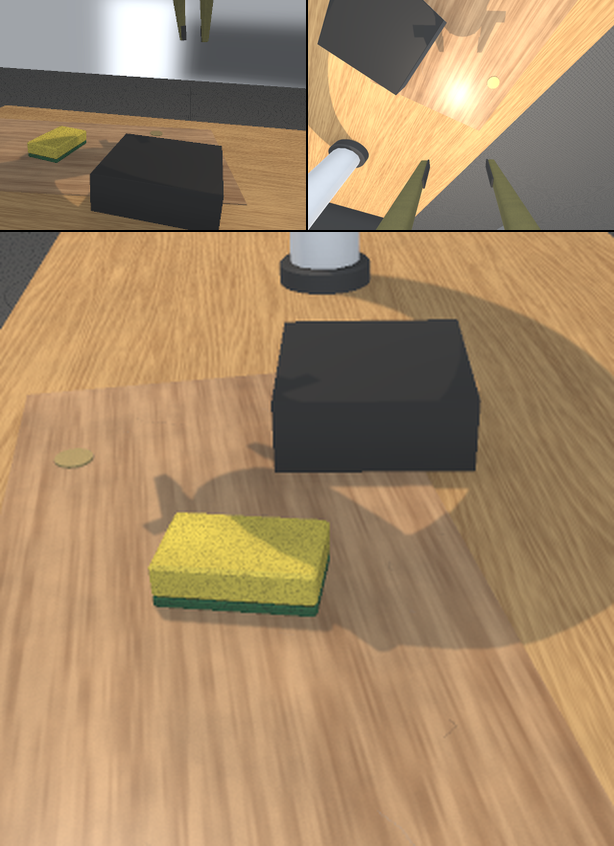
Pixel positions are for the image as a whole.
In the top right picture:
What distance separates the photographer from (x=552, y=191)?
162.4cm

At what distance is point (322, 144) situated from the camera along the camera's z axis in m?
0.37

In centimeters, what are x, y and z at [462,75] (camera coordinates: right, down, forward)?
(0.3, -8.0, 27.9)

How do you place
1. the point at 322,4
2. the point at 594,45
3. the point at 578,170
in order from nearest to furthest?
the point at 322,4, the point at 594,45, the point at 578,170

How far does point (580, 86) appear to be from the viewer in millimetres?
989

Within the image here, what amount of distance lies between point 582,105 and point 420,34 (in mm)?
1310

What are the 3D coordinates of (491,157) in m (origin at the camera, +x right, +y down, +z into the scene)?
(0.293, 0.409, 1.342)

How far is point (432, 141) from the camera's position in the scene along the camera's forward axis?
0.37 metres

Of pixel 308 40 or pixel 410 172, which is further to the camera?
pixel 410 172

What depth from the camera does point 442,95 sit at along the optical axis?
30.1 cm

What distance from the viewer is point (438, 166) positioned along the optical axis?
1.365ft

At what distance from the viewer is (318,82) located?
0.945ft

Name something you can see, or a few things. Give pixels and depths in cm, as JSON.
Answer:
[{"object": "box", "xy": [381, 37], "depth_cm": 20.2}, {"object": "coin", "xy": [493, 82], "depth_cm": 28.5}]

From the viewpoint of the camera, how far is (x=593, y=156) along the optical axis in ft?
4.38

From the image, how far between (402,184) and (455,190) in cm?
132.7

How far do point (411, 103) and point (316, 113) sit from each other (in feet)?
0.75

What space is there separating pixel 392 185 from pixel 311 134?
26.5cm
